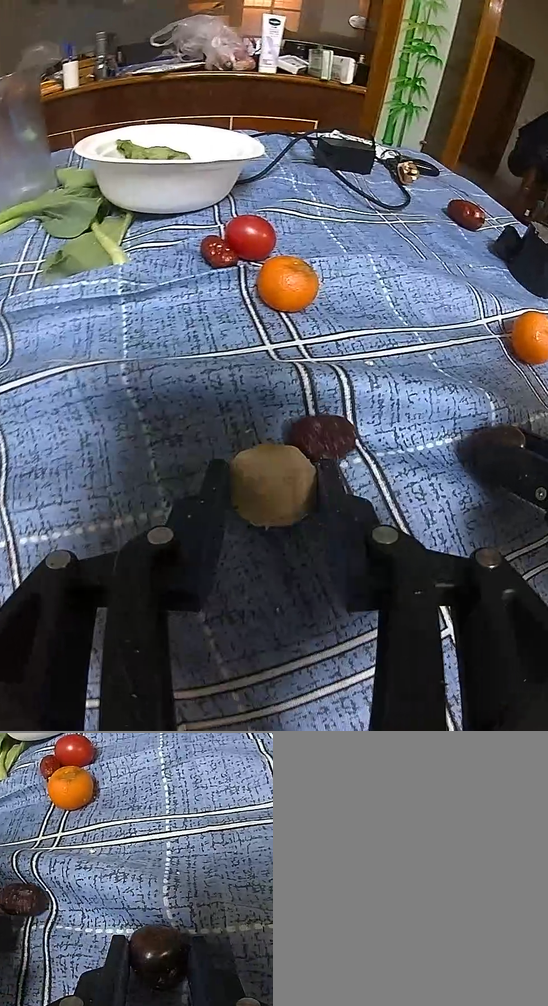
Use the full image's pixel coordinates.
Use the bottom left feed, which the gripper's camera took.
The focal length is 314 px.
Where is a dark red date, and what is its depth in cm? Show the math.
Position in the image: (159, 955)
Edge pixels: (159, 925), (159, 989)
Apparent span = 989 - 925 = 64 px
Actual span ≈ 2.5 cm
Distance = focal length × actual span / apparent span = 314 × 2.5 / 64 = 12.3 cm
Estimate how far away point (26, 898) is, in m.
0.16
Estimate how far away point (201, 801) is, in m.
0.18
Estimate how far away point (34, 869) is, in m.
0.16
